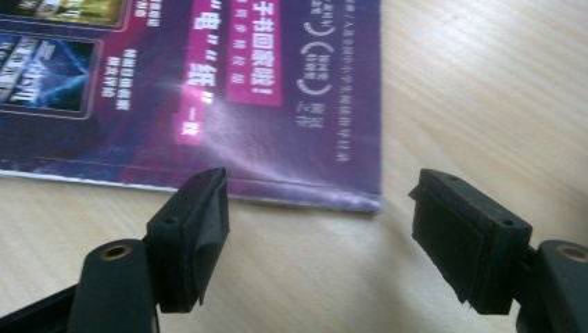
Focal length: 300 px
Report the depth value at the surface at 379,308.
4.1 in or so.
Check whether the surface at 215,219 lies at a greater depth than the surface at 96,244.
nope
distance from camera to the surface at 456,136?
5.1 in.
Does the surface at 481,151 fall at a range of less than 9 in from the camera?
yep
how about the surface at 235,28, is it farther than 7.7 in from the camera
nope
